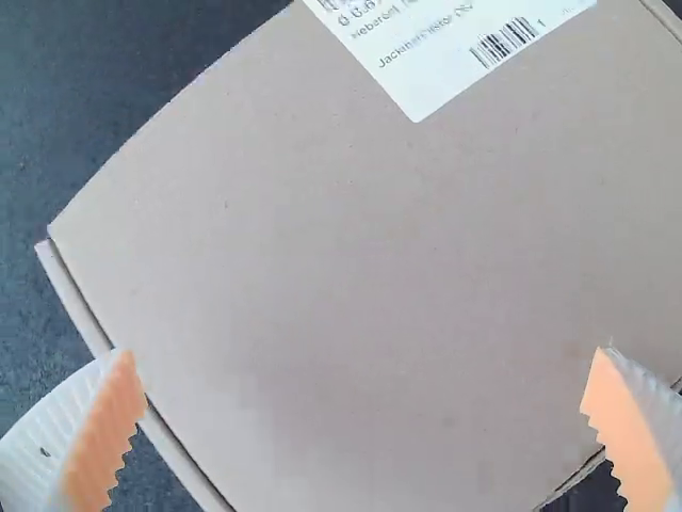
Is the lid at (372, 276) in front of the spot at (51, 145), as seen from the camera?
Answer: Yes.
